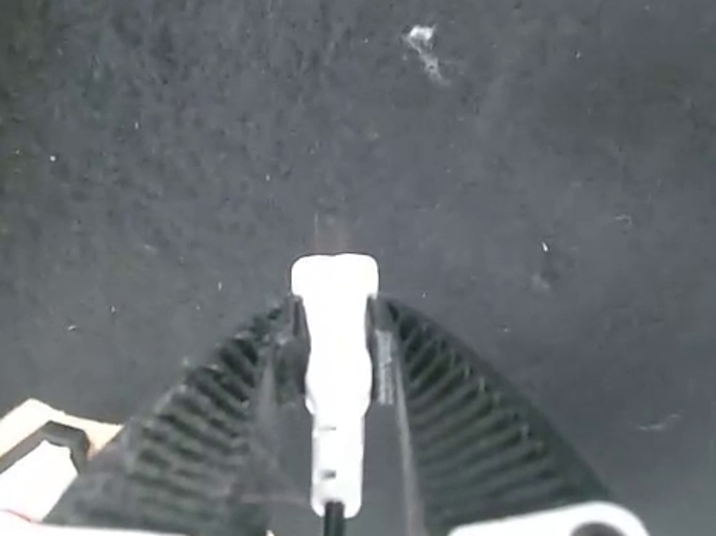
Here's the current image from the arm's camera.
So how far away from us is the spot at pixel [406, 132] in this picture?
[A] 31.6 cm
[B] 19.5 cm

B

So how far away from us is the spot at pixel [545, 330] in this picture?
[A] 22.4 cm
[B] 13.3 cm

A

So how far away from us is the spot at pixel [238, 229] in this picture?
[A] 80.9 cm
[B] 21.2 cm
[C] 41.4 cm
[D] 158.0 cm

B

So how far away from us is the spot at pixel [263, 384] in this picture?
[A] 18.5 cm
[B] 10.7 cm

B

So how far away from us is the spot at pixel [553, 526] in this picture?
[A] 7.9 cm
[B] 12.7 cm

A

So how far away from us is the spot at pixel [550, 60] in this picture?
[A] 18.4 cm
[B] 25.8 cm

A

